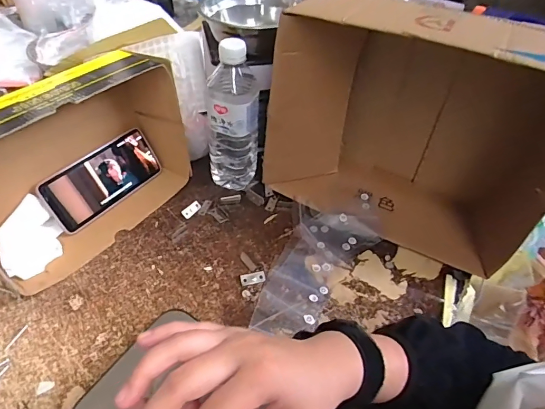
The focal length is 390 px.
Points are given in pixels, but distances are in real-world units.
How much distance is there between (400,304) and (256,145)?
0.287m

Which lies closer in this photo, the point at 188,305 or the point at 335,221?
the point at 188,305

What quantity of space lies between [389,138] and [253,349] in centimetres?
42.3

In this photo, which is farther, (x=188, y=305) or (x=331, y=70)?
(x=331, y=70)

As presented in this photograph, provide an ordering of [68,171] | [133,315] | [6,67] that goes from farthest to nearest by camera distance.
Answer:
[6,67]
[68,171]
[133,315]

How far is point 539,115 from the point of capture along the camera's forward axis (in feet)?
1.251

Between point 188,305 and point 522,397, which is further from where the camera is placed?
point 188,305

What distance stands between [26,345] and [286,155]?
387 millimetres

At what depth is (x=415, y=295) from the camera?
477 mm

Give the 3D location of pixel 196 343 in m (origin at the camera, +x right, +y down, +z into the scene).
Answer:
(-0.048, 0.087, 0.246)

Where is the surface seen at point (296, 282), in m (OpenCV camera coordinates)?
(0.029, 0.094, 0.482)

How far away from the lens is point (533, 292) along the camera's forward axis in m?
0.921

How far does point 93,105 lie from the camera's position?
504 millimetres

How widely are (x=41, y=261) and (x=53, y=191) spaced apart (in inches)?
3.46

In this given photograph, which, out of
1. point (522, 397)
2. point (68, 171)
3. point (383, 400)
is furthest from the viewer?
point (68, 171)

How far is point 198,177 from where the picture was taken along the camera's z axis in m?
0.593

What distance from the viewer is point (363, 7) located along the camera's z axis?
1.362 ft

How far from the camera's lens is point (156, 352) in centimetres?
24.0

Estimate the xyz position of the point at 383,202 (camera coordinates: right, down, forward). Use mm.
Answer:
(160, -3, 573)

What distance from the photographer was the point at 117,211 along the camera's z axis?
1.728 ft

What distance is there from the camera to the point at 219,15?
0.546 m

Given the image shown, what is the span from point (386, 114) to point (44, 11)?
0.787 m

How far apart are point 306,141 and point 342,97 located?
78mm
